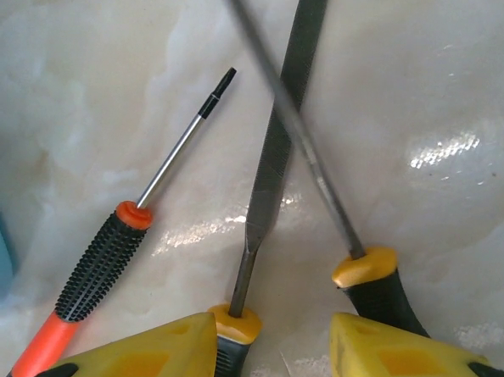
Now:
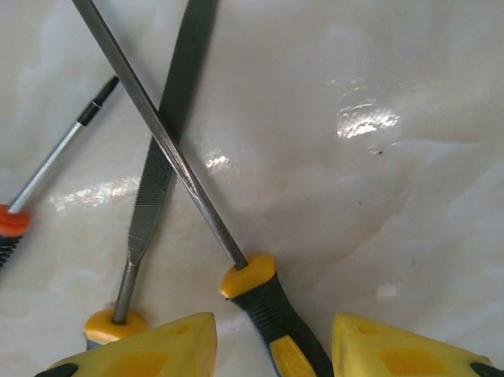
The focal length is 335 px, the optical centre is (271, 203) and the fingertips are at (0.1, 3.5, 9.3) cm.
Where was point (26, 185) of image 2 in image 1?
[151, 182]
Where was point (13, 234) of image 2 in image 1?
[141, 226]
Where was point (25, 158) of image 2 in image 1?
[150, 159]
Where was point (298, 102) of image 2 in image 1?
[415, 73]
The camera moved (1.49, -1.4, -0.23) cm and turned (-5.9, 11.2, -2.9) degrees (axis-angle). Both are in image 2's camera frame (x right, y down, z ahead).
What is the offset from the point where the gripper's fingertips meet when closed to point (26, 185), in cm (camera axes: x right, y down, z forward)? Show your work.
Same point in image 1: (151, 182)
Lens distortion: small
With the camera's turn undone = (151, 182) rotated by (5.9, -11.2, 2.9) degrees = (70, 135)
Shift in y = 135 − 185 = -50 px
Pixels from centre = 135 − 203 = -68 px
Depth = (focal length × move down − pixels from centre × move ahead) ÷ shift = (335 × (-1.4) − (-68) × (-0.23)) ÷ (-50) = (-469 − 15.64) ÷ (-50) = -484.64 ÷ (-50) = 9.7 cm
Right of the camera = (x − centre x) × depth ÷ focal length = (26 − 271) × 9.7 ÷ 335 = -7.1 cm
Down from the camera = (y − centre y) × depth ÷ focal length = (185 − 203) × 9.7 ÷ 335 = -0.5 cm
From the fingertips = (right, down, depth) − fingertips = (-7.1, -0.5, 9.7) − (0.1, 3.5, 9.3) = (-7.2, -4.0, 0.4) cm
Between the fingers? no
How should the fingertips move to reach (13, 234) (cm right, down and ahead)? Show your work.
Same point in image 1: (141, 226)
Lens distortion: small
With the camera's turn undone = (141, 226) rotated by (5.9, -11.2, 2.9) degrees = (58, 183)
Shift in y = 183 − 234 = -51 px
Pixels from centre = 183 − 203 = -20 px
Depth = (focal length × move down − pixels from centre × move ahead) ÷ shift = (335 × (-1.4) − (-20) × (-0.23)) ÷ (-51) = (-469 − 4.6) ÷ (-51) = -473.6 ÷ (-51) = 9.3 cm
Right of the camera ≈ -7.3 cm
Down from the camera ≈ 0.9 cm
From the fingertips = (right, down, depth) − fingertips = (-7.3, 0.9, 9.3) − (0.1, 3.5, 9.3) = (-7.4, -2.6, 0.0) cm
Between the fingers? no
